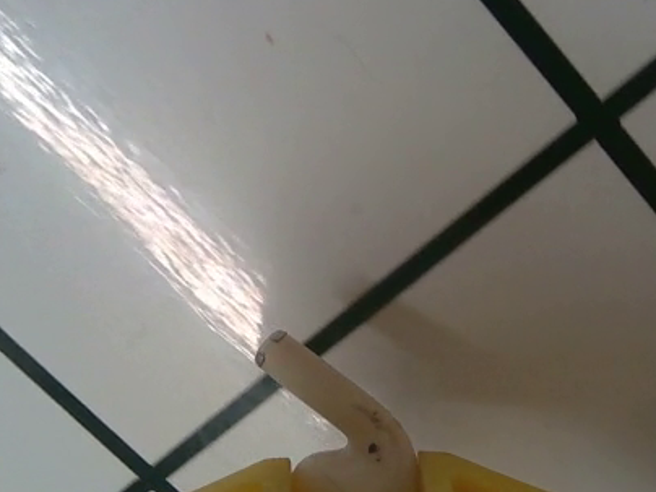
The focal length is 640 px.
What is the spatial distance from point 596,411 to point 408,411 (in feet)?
0.102

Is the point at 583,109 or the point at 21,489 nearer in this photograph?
the point at 583,109

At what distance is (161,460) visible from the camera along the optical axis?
0.393ft

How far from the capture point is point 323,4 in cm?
9.0

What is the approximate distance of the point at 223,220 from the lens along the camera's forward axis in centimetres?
10.3

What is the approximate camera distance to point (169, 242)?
10.5 centimetres

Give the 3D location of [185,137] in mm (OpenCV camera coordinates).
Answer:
(-22, -17, 99)

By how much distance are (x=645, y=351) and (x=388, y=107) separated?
0.183 feet

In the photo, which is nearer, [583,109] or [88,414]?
[583,109]

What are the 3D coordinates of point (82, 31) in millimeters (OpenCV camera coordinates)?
(-37, -32, 96)

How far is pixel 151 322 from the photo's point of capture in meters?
0.111

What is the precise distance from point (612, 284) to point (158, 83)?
7.6 centimetres

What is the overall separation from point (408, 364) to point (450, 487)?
1.20 inches

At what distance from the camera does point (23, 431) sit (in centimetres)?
12.2

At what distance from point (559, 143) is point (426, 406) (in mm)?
48

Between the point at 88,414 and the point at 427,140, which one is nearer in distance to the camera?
the point at 427,140

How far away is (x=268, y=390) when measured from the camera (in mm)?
112

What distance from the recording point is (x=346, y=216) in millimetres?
100

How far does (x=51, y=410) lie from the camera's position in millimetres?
120

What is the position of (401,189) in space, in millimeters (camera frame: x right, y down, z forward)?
(11, -9, 97)

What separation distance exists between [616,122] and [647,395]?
0.147 ft
